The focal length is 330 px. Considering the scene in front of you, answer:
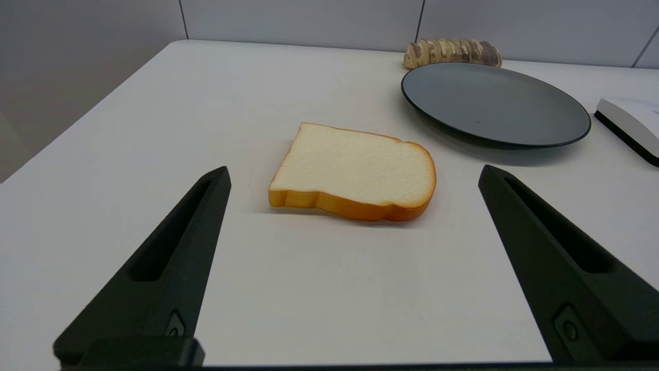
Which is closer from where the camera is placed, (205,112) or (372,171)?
(372,171)

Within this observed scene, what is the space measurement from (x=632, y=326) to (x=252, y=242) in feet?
0.735

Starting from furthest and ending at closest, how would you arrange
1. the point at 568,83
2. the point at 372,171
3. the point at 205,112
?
the point at 568,83, the point at 205,112, the point at 372,171

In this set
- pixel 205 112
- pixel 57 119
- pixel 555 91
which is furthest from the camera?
pixel 57 119

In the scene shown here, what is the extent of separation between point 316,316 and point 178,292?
148 millimetres

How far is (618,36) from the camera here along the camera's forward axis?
0.571 m

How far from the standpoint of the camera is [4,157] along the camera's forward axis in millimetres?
721

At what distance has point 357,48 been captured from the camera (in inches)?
23.55

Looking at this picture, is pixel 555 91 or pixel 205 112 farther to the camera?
pixel 555 91

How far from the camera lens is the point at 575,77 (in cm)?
55.4

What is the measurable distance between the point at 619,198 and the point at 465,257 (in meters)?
0.190

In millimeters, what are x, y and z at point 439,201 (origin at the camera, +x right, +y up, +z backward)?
(94, -11, -298)

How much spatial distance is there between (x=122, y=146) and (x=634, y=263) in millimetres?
467

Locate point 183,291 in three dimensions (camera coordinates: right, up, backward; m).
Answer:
(-0.036, -0.024, -0.078)

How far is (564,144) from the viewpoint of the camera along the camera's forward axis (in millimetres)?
340

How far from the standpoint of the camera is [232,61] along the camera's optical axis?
521 mm

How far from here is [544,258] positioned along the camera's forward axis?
8.5 centimetres

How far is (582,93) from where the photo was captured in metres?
0.505

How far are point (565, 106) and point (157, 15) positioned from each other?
0.635 meters

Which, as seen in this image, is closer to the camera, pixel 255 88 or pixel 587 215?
pixel 587 215

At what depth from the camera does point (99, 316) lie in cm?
6.4

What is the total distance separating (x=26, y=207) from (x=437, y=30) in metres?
0.605

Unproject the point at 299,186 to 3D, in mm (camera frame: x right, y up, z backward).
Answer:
(-29, 3, -271)
